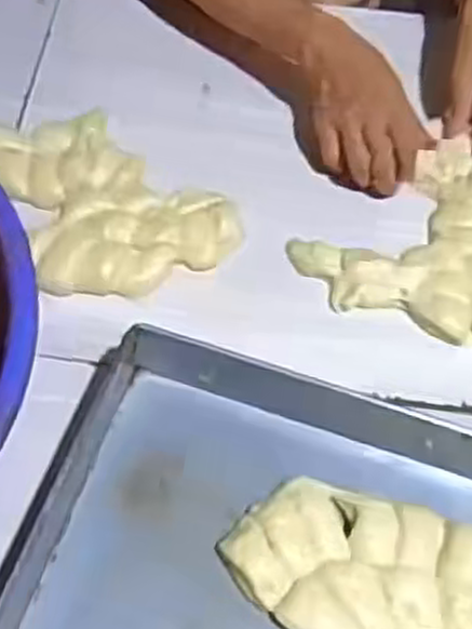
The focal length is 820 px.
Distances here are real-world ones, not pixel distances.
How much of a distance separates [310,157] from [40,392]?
0.349m

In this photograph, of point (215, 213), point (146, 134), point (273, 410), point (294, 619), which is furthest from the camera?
point (146, 134)

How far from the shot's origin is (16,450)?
1.911 feet

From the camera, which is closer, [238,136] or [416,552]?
[416,552]

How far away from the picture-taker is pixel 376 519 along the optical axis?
0.580 metres

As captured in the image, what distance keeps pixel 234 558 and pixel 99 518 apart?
0.099 m

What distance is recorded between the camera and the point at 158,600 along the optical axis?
54.4cm

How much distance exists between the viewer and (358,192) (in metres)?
0.779

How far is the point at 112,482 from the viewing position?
1.931 feet

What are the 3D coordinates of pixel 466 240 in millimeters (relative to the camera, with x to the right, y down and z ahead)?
(201, -64, 750)

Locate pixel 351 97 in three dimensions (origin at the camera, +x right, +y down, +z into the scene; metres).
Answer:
(0.101, -0.191, 0.754)

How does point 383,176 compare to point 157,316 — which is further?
point 383,176

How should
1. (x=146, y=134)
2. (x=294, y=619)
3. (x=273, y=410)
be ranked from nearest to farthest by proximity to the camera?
(x=294, y=619) → (x=273, y=410) → (x=146, y=134)

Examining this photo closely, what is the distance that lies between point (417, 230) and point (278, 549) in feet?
1.115

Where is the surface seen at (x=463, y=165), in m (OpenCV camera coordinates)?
(0.210, -0.137, 0.794)

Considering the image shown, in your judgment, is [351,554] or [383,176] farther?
[383,176]

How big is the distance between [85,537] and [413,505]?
0.231m

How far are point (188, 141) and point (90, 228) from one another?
182 mm

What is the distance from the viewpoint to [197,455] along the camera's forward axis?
61.7 centimetres

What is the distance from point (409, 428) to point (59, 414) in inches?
10.17

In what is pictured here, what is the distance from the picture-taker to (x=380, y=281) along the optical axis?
701mm

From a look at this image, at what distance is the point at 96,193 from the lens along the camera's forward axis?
72.9 centimetres

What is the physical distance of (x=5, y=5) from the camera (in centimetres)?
88.7
